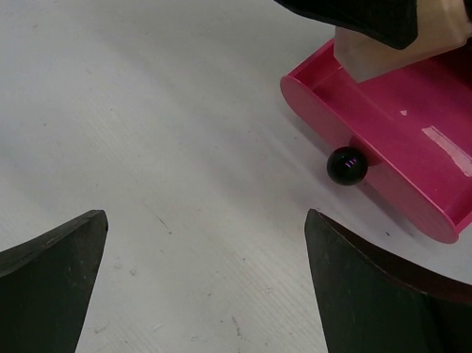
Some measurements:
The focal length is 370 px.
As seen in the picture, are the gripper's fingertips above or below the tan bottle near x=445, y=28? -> Below.
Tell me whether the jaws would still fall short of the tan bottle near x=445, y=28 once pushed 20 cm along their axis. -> No.
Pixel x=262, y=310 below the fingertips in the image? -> Yes.
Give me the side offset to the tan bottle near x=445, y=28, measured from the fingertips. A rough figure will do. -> Right 5 in.
